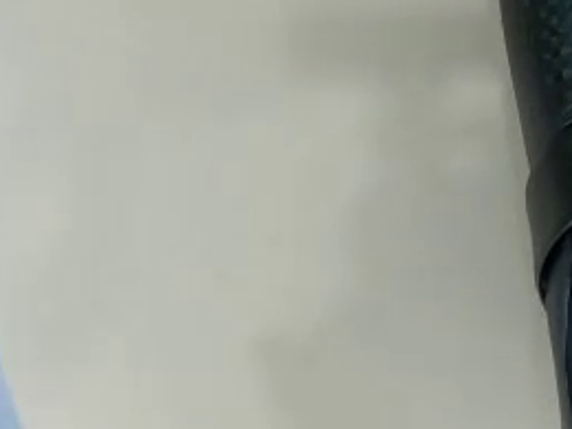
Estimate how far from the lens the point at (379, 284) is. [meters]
roughly 0.270 meters
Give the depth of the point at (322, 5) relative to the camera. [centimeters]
roughly 25.4 centimeters
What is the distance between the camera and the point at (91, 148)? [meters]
roughly 0.287 meters
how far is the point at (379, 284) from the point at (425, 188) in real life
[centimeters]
roughly 3.8 centimeters
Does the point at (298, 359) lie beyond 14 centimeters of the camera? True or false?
true
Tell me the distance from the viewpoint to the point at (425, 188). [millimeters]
roughly 258 millimeters
